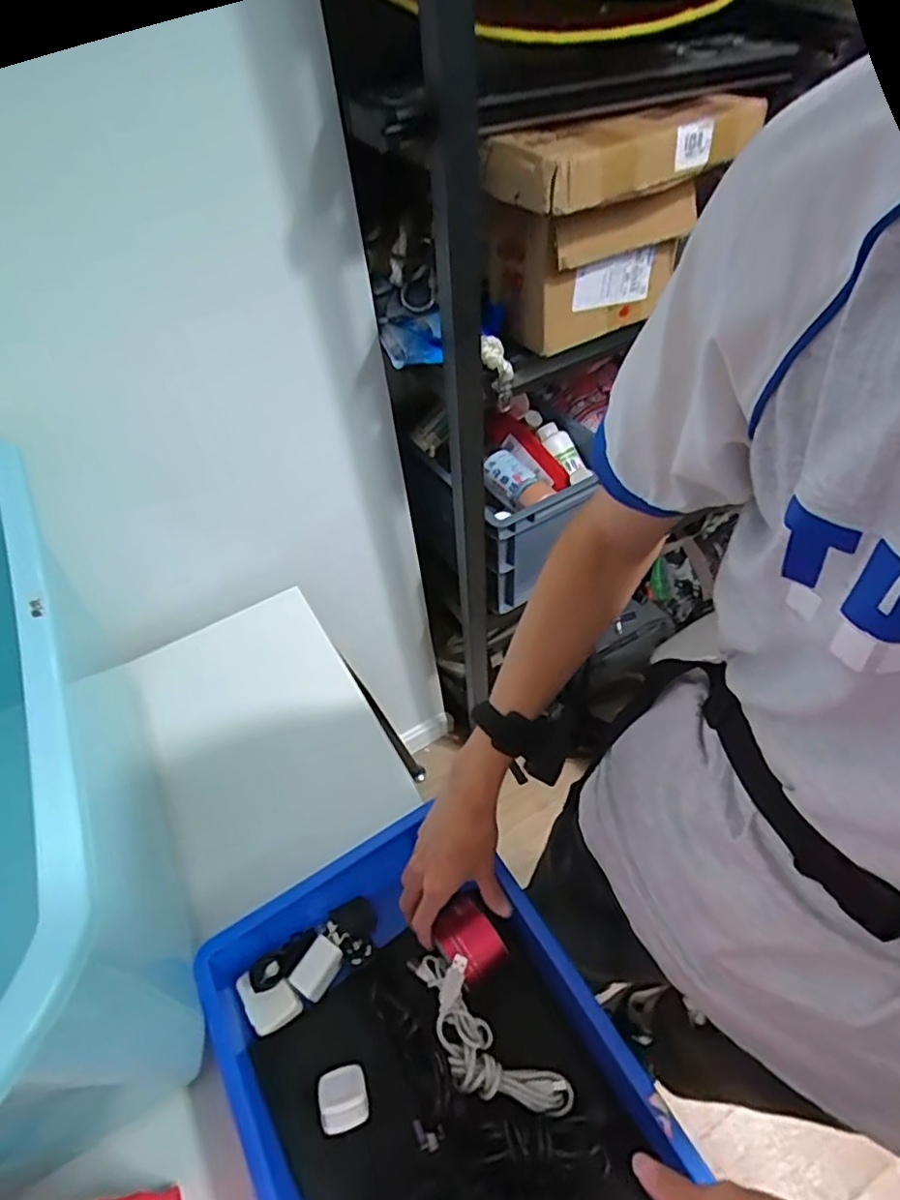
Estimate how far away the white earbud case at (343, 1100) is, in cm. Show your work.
Edges: (343, 1065), (343, 1135)
True size ≈ 6.0 cm
Apparent size = 1135 − 1065 = 70 px
Focal length ≈ 620 px
Distance from the camera = focal length × true size / apparent size = 620 × 6.0 / 70 = 53.1 cm
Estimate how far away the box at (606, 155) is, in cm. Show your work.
Edges: (483, 176), (762, 126)
True size ≈ 31.6 cm
Apparent size = √((762 − 483)² + (176 − 126)²) = 283 px
Distance from the camera = focal length × true size / apparent size = 620 × 31.6 / 283 = 69.2 cm
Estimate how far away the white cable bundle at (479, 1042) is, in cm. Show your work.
Edges: (421, 957), (557, 1118)
True size ≈ 18.4 cm
Apparent size = √((557 − 421)² + (1118 − 957)²) = 211 px
Distance from the camera = focal length × true size / apparent size = 620 × 18.4 / 211 = 54.1 cm
